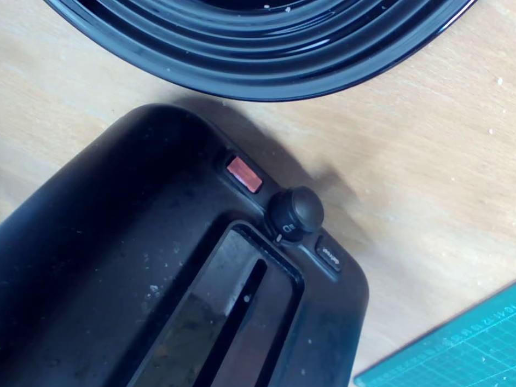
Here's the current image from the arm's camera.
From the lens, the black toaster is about 21.4 cm away.
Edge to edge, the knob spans 3.8 cm.
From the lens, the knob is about 27.9 cm away.
